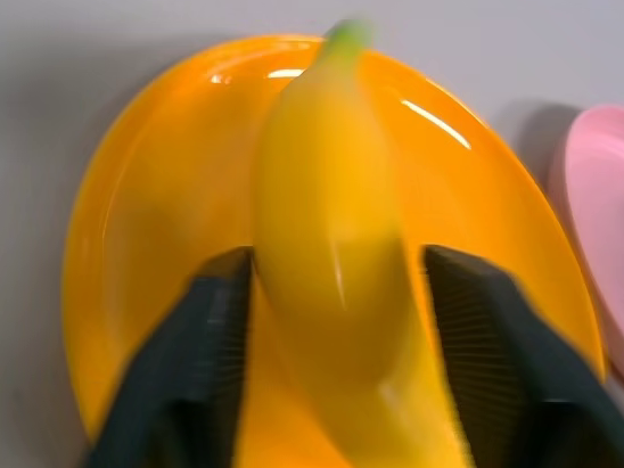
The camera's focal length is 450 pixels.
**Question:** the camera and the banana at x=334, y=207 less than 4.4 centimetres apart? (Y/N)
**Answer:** N

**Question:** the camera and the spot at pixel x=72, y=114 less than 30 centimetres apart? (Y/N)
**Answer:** Y

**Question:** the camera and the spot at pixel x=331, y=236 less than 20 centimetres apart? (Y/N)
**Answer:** Y

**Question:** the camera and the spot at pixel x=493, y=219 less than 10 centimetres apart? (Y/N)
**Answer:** N

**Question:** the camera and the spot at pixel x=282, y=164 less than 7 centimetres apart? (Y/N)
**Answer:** N

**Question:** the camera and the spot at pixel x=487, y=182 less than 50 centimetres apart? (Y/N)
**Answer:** Y

